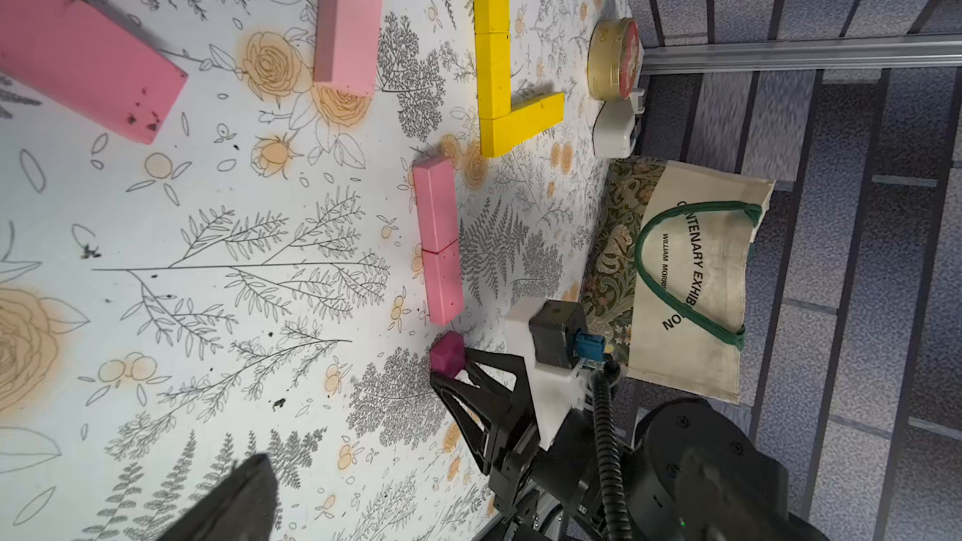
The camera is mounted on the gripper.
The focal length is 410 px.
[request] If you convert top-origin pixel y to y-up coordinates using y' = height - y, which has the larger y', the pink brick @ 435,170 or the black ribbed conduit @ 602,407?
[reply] The pink brick.
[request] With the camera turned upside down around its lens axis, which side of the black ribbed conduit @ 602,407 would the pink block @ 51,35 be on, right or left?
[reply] Right.
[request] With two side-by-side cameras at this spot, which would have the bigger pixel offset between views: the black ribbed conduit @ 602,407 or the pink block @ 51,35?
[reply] The pink block.
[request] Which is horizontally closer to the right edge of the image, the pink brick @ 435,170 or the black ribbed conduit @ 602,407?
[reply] The black ribbed conduit.
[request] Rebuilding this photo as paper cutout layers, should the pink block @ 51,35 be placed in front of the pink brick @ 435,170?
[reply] Yes.
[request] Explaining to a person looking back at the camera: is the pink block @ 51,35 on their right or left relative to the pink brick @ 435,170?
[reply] Right.
